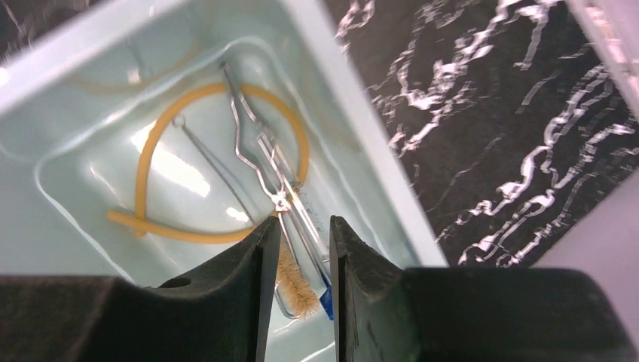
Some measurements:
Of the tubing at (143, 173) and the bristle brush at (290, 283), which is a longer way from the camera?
bristle brush

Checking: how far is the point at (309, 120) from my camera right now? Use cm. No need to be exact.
26

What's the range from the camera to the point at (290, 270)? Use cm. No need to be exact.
30

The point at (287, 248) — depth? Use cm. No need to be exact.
30

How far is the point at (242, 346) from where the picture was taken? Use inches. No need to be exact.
3

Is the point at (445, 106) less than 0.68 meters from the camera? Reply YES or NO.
YES

